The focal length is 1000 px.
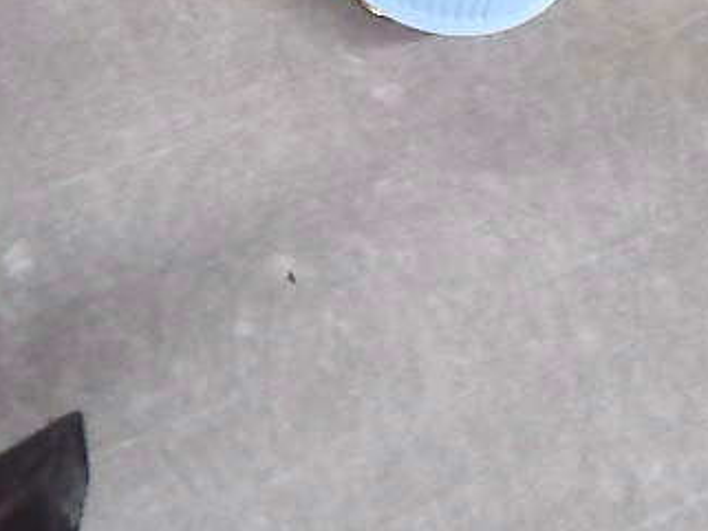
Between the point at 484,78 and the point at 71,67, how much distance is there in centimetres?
13.4

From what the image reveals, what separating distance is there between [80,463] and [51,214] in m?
0.20

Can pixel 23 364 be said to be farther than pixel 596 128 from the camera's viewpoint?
No

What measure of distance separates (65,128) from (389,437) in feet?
0.46

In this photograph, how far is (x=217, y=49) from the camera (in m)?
0.33

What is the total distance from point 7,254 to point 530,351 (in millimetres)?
161

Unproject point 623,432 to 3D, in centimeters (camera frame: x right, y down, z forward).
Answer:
(8.4, 5.3, 31.2)

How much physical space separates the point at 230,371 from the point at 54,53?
0.12m

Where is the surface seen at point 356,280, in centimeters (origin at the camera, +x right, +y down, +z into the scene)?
(0.1, 0.5, 31.6)

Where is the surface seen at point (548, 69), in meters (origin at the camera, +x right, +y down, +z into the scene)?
(0.067, -0.068, 0.339)

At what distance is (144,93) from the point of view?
12.74 inches

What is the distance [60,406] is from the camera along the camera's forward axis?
11.80 inches

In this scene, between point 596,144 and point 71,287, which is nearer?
point 71,287

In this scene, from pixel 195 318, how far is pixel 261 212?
0.127ft

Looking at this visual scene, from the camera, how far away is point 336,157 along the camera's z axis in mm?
324

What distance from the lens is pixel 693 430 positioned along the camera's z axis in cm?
31.4

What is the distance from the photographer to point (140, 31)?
32.8 cm

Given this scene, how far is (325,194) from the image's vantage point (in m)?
0.32

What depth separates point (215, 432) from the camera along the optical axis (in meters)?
0.30

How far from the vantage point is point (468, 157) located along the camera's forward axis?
1.078 feet

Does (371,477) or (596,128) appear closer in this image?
(371,477)
